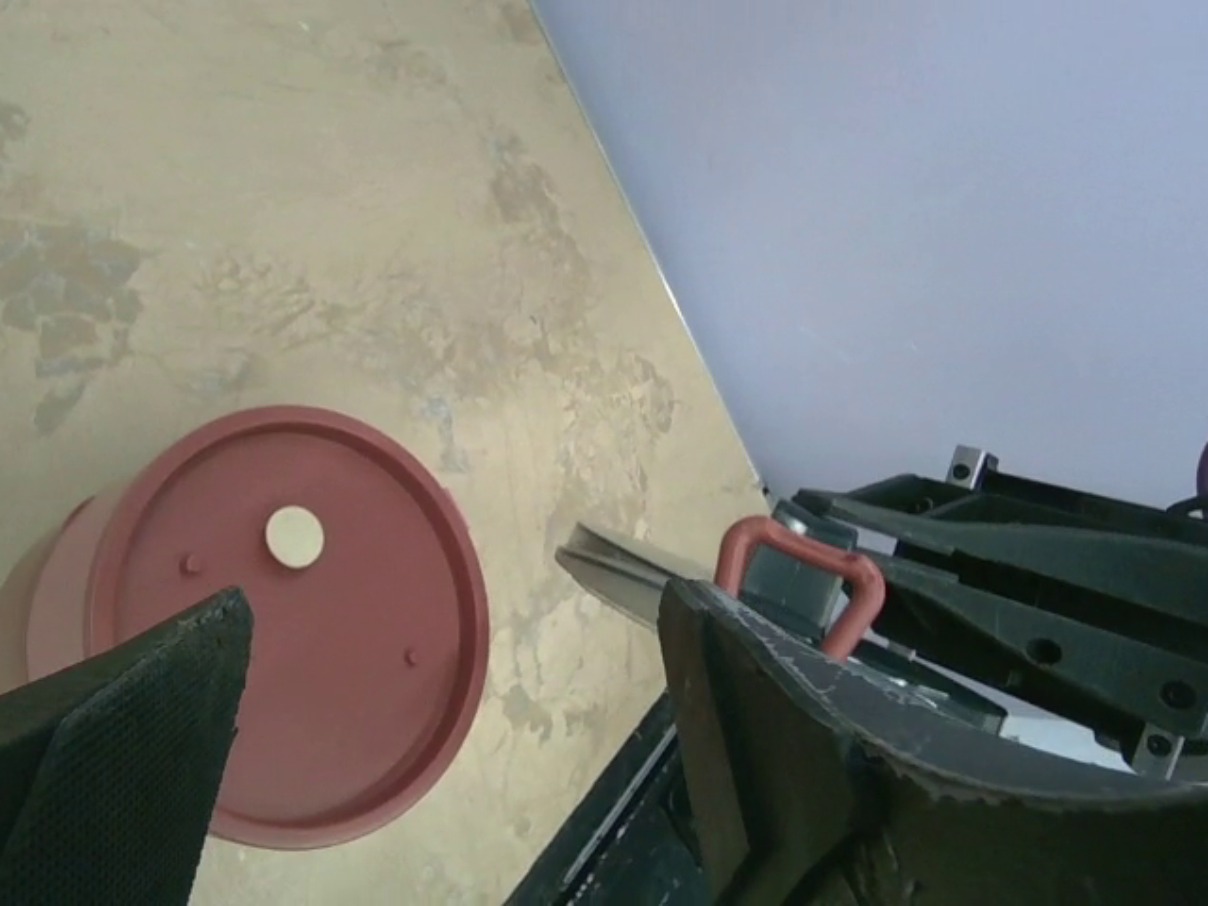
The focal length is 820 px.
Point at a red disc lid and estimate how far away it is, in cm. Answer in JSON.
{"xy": [369, 650], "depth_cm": 29.2}
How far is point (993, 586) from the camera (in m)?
0.255
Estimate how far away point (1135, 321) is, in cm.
64.2
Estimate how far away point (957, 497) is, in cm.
27.6
